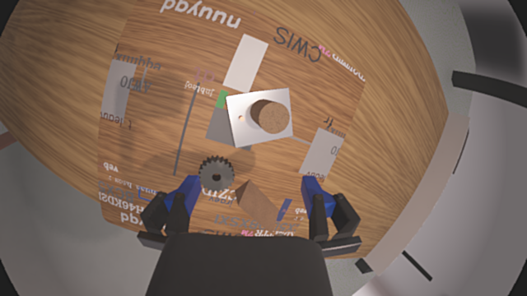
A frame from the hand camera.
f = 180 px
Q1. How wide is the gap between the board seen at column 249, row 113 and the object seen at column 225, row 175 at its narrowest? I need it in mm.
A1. 23 mm

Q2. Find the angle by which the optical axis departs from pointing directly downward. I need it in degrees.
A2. 25°

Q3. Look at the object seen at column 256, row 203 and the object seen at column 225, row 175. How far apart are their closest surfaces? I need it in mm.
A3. 20 mm

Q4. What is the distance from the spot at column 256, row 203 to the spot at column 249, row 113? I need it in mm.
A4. 146 mm

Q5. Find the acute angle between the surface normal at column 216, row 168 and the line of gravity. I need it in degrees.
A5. 0°

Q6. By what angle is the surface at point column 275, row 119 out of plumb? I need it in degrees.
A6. 90°

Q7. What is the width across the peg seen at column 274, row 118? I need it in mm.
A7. 38 mm

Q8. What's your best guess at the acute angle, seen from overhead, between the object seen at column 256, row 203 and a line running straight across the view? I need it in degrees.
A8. 55°

